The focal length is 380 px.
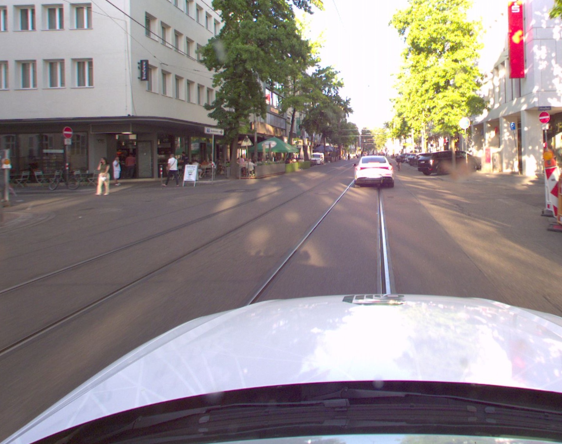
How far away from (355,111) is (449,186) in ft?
135

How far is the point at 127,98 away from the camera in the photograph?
2299 cm

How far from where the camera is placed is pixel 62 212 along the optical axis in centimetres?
1367

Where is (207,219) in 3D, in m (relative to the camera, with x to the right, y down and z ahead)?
(-1.72, -0.11, 10.35)

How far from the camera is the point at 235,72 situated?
27.2 metres

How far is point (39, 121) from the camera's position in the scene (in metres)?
23.0

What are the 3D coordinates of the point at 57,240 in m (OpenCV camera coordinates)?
(-4.18, 0.25, 8.75)

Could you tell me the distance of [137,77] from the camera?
23.4 m

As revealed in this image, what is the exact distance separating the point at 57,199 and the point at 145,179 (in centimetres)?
790

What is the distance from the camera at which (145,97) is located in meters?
24.2

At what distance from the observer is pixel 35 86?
24.2 m

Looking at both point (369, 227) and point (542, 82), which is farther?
point (542, 82)

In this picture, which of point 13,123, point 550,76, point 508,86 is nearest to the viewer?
point 550,76

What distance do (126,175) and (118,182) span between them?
7.53 feet

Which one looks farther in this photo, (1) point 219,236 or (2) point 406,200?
(2) point 406,200

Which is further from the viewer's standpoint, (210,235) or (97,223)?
(97,223)

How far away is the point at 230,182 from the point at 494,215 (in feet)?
59.4

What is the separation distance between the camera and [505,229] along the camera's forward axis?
691 cm

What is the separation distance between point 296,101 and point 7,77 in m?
21.6

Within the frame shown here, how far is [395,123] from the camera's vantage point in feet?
205

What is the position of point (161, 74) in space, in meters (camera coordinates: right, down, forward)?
(-7.74, -9.79, 26.43)

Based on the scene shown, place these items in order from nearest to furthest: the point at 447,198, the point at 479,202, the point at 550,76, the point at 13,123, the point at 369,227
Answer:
1. the point at 369,227
2. the point at 479,202
3. the point at 447,198
4. the point at 550,76
5. the point at 13,123

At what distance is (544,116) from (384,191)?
9455 millimetres
